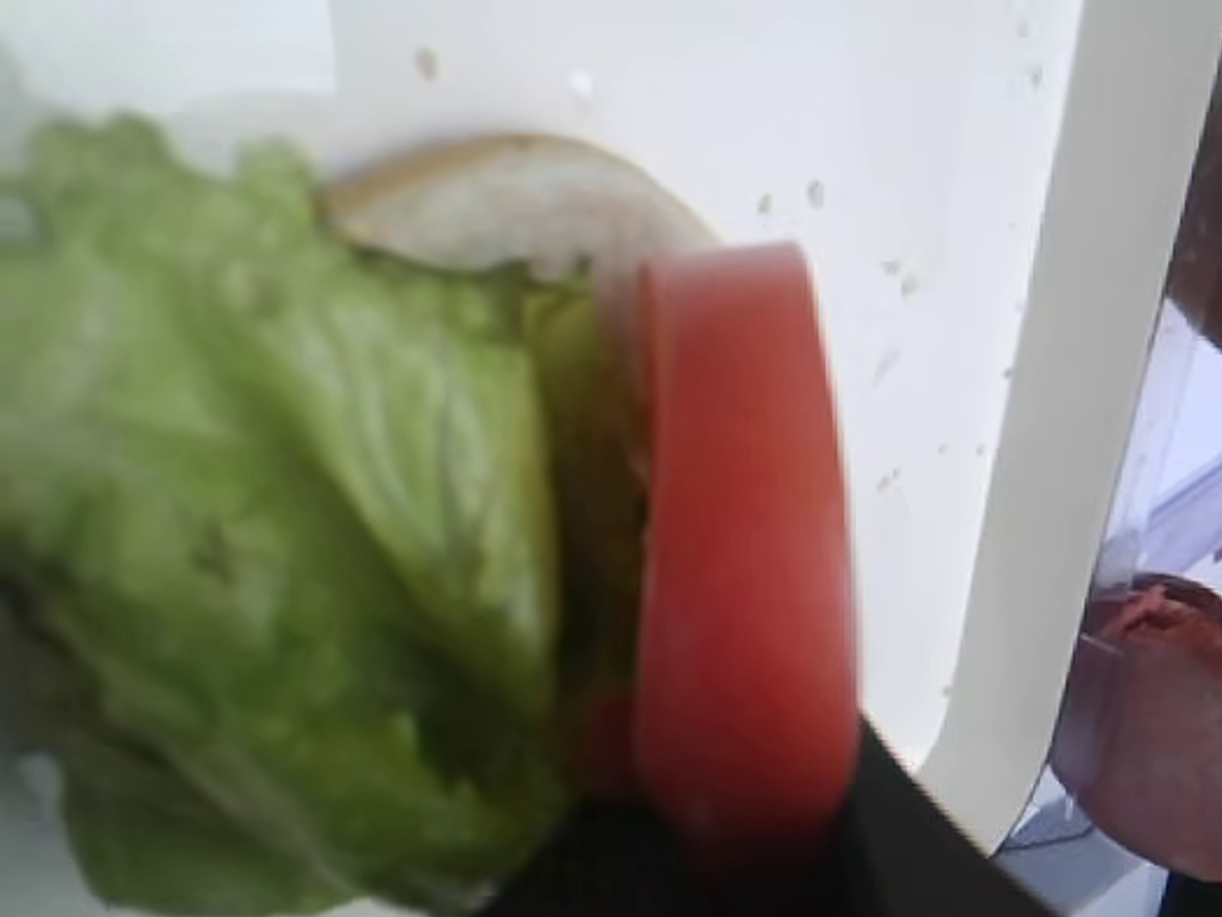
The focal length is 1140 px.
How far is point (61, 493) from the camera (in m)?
0.08
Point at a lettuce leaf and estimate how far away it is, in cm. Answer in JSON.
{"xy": [278, 491], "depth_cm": 8.7}
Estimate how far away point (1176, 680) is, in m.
0.26
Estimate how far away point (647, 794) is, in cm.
9.0
